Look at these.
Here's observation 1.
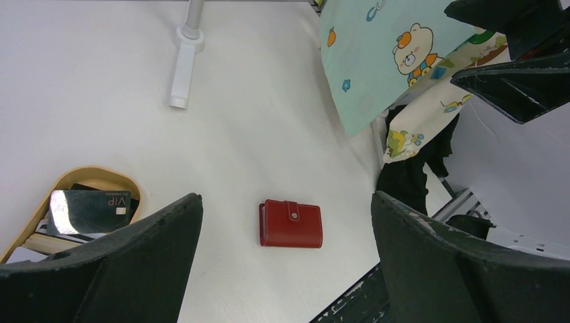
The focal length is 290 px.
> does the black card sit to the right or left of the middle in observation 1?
left
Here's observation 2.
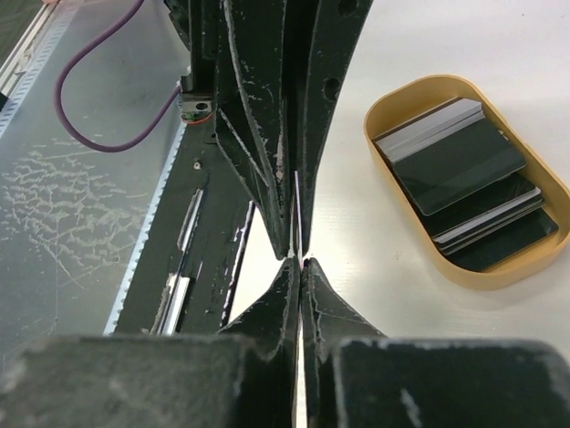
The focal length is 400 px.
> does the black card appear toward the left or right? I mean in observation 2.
right
